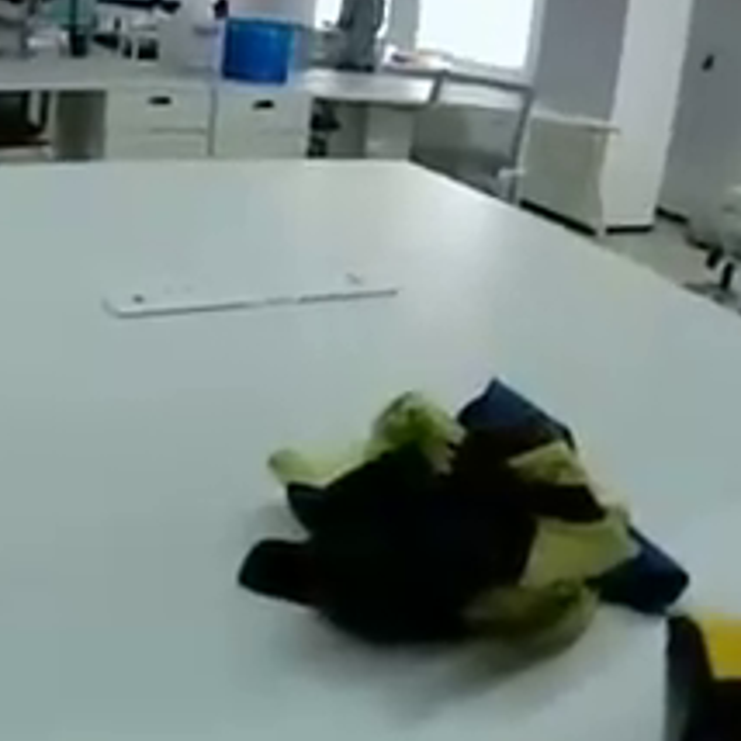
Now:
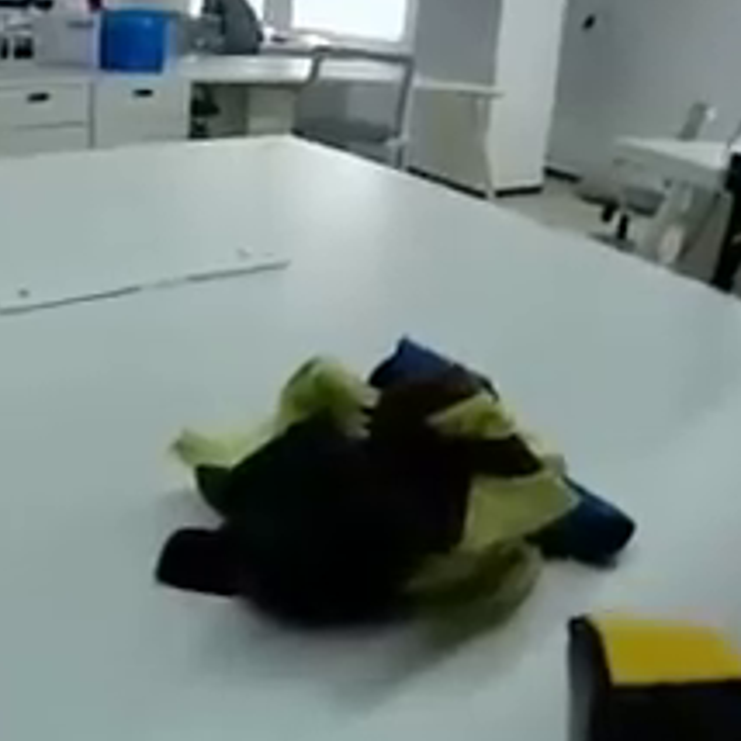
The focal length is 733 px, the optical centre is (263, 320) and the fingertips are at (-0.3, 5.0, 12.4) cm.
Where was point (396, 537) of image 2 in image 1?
[465, 567]
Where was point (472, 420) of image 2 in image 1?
[546, 466]
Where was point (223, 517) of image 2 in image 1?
[308, 532]
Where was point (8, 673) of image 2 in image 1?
[68, 665]
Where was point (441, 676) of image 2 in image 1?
[496, 700]
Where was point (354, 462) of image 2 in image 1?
[435, 493]
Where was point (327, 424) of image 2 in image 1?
[414, 455]
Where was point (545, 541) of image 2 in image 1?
[603, 586]
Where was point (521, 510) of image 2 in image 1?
[583, 554]
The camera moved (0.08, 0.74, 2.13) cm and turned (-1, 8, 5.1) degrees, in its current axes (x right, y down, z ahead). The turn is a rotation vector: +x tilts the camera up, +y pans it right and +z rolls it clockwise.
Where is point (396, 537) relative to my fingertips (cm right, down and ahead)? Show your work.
In image 1: (465, 567)
Lens distortion: too large to triangulate
Depth by eye ≈ 28.7 cm
Right of the camera ≈ 5.4 cm
Down from the camera ≈ 8.9 cm
Offset = (right, down, depth) - fingertips = (5.4, 8.9, 28.7) - (-0.3, 5.0, 12.4) = (5.7, 3.9, 16.3) cm
Would closing now pinch that exact spot? no
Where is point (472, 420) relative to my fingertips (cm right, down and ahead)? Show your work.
In image 1: (546, 466)
Lens distortion: too large to triangulate
Depth by eye ≈ 29.6 cm
Right of the camera ≈ 8.7 cm
Down from the camera ≈ 4.2 cm
Offset = (right, down, depth) - fingertips = (8.7, 4.2, 29.6) - (-0.3, 5.0, 12.4) = (9.0, -0.8, 17.2) cm
Would closing now pinch that exact spot? no
